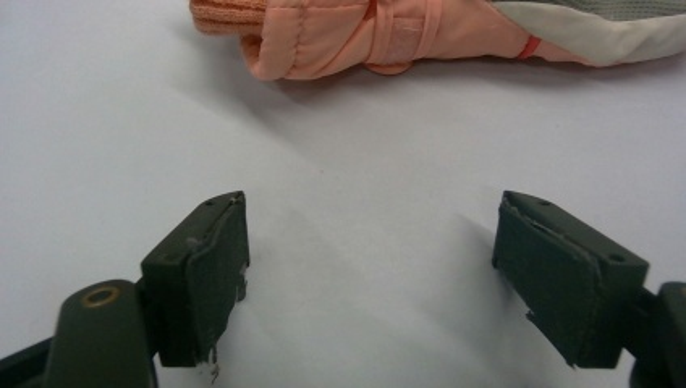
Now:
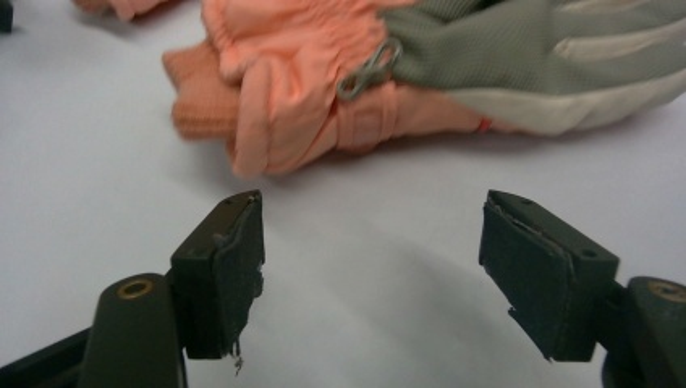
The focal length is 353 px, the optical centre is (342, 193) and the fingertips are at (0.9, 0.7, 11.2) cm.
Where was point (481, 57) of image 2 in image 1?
out of view
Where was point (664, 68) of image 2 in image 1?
out of view
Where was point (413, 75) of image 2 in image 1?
out of view
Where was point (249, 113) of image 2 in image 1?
out of view
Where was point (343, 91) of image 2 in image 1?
out of view
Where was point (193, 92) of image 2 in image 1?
out of view
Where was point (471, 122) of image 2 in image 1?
[517, 40]
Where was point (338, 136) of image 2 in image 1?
[373, 42]
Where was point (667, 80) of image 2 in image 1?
out of view
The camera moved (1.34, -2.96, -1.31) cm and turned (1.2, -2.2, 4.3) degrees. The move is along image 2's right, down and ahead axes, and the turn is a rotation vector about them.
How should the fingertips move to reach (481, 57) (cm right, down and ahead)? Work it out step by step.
Match in image 1: out of view, so can't triangulate
Estimated depth: about 12.6 cm
Right of the camera = (x - centre x) * depth / focal length = (481 - 342) * 12.6 / 353 = 5.0 cm
Down from the camera = (y - centre y) * depth / focal length = (57 - 193) * 12.6 / 353 = -4.9 cm
Offset = (right, down, depth) - fingertips = (5.0, -4.9, 12.6) - (0.9, 0.7, 11.2) = (4.1, -5.6, 1.4) cm
Is that point where the fingertips would close? no
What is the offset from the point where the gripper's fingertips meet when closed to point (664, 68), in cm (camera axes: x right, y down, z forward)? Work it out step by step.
Match in image 1: out of view, so can't triangulate
Estimated depth: about 13.7 cm
Right of the camera = (x - centre x) * depth / focal length = (664 - 342) * 13.7 / 353 = 12.5 cm
Down from the camera = (y - centre y) * depth / focal length = (68 - 193) * 13.7 / 353 = -4.9 cm
Offset = (right, down, depth) - fingertips = (12.5, -4.9, 13.7) - (0.9, 0.7, 11.2) = (11.6, -5.6, 2.5) cm
Is that point where the fingertips would close? no
